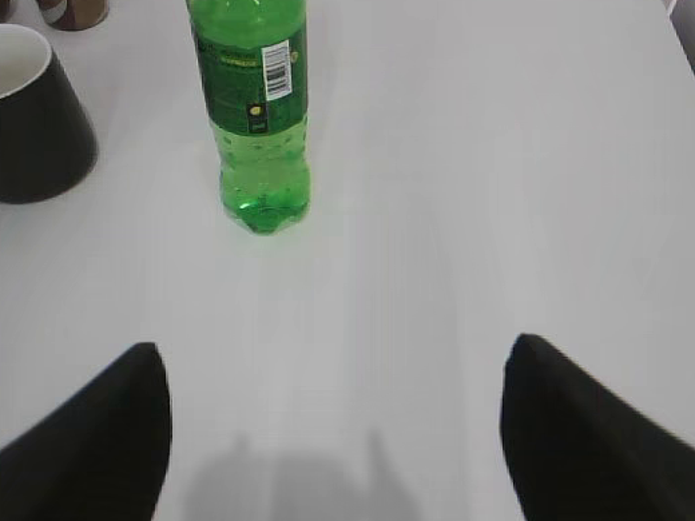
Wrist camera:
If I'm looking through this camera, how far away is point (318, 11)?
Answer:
Roughly 0.571 m.
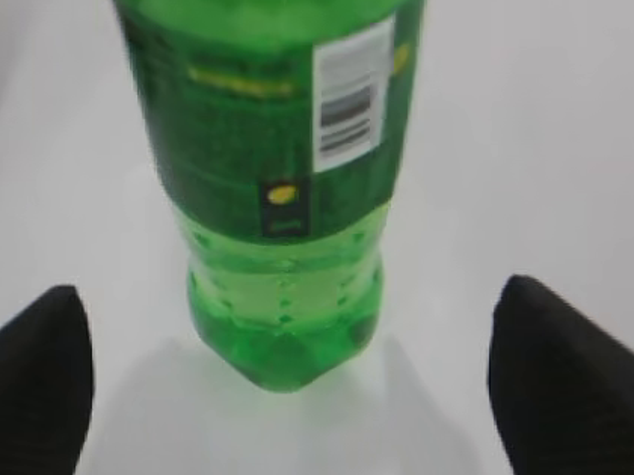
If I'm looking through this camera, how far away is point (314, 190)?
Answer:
Roughly 0.146 m.
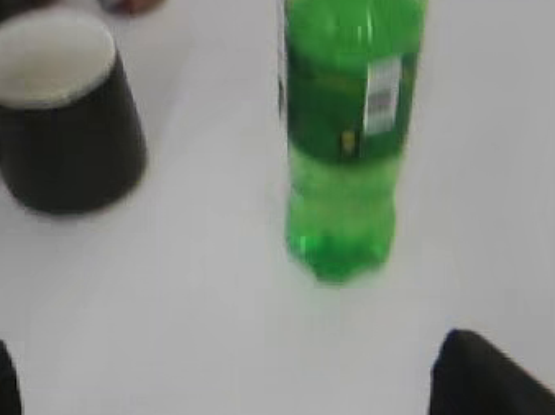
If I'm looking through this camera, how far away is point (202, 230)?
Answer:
Roughly 0.459 m.
